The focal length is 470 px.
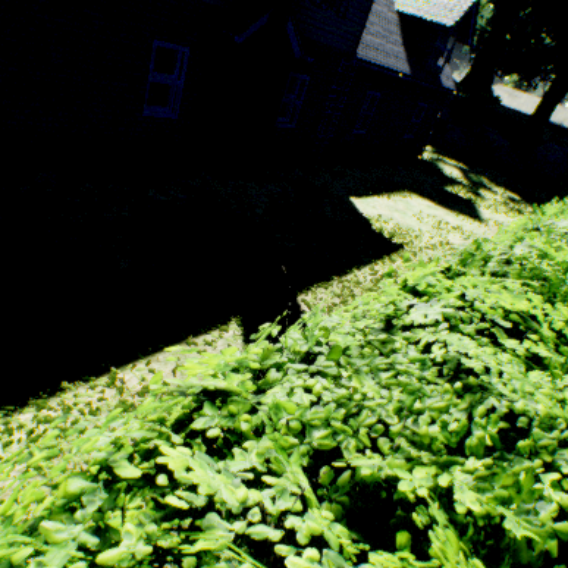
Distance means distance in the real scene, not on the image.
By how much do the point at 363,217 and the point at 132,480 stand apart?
11.9 m

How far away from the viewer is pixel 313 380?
2.68 m

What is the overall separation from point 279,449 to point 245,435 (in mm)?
203

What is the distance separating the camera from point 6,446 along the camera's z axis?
164 inches

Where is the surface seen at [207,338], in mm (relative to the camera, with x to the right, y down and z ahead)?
(-1060, 783, 6470)

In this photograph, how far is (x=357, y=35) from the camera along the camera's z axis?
1600 cm

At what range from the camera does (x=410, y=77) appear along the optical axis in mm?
19766

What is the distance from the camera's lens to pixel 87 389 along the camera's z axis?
16.4 feet

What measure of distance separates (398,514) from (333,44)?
15644 mm

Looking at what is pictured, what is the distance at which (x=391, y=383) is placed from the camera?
3.15m

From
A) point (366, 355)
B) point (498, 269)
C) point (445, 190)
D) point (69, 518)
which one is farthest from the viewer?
point (445, 190)

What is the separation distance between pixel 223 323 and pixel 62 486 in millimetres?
4903

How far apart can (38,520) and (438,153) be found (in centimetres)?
3177

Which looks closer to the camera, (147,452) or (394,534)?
(394,534)

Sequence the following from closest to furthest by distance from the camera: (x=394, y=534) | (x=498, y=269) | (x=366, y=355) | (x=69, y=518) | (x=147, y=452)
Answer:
(x=69, y=518) → (x=394, y=534) → (x=147, y=452) → (x=366, y=355) → (x=498, y=269)

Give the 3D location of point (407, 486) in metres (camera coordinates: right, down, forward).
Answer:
(0.58, 0.96, 2.14)

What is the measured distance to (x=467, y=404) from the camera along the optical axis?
3.04m

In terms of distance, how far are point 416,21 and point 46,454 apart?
900 inches

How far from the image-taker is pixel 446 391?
2560 millimetres

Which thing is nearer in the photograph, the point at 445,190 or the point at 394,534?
the point at 394,534

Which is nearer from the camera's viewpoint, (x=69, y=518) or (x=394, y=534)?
(x=69, y=518)

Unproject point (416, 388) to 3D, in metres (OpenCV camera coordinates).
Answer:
(0.72, 0.58, 2.54)

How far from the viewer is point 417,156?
83.2 feet
